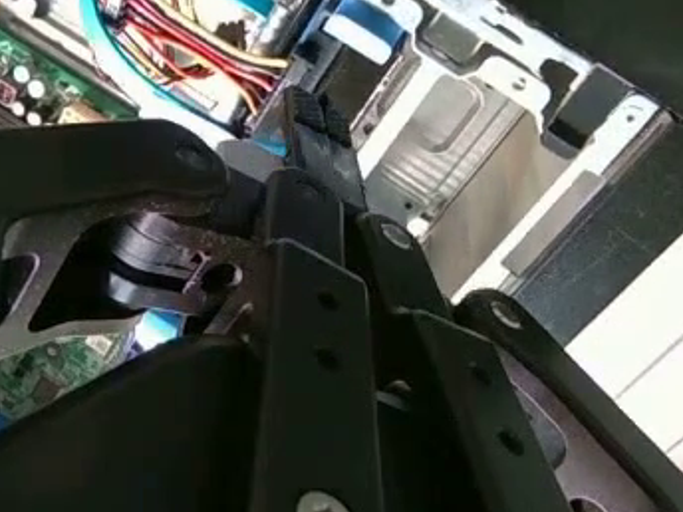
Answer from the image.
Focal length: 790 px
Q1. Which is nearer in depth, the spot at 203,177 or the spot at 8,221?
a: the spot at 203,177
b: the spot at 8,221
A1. b

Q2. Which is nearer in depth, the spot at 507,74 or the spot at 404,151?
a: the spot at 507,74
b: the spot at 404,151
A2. a

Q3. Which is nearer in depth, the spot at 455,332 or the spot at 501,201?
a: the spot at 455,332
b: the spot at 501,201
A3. a

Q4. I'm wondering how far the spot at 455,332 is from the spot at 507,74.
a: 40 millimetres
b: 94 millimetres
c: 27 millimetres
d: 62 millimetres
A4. b

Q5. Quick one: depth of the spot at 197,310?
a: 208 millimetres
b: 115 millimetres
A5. b

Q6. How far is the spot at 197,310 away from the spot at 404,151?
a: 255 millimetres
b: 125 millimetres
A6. a

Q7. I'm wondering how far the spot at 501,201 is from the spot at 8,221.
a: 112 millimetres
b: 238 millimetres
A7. b

